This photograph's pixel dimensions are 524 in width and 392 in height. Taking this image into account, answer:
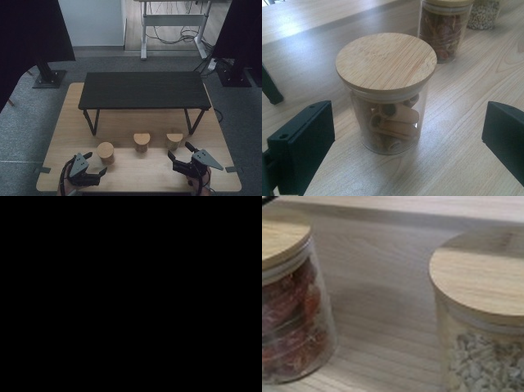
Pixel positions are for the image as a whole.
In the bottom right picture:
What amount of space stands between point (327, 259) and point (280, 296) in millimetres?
149

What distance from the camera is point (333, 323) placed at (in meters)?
0.275

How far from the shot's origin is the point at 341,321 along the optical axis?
0.276 meters

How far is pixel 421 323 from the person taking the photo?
0.264 meters

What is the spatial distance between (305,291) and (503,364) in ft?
0.375

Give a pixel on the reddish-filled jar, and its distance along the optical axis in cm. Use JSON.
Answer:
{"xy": [275, 307], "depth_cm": 20.7}

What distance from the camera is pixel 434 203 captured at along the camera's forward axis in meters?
0.425

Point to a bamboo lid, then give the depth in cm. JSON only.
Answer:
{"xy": [512, 275], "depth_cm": 15.4}

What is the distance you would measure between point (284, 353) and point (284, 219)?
7.7 cm

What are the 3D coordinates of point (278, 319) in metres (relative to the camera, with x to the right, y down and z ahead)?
(-0.063, 0.014, 0.212)

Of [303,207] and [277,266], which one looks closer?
[277,266]

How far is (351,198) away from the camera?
0.465 meters

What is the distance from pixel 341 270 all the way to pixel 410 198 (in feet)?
0.512

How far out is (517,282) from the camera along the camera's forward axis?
0.493ft

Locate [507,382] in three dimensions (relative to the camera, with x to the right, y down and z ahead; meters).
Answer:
(0.046, 0.035, 0.162)

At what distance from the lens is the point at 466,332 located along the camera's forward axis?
15.8 centimetres

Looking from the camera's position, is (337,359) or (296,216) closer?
(296,216)

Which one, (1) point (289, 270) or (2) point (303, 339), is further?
(2) point (303, 339)

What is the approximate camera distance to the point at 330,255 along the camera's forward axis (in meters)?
0.357
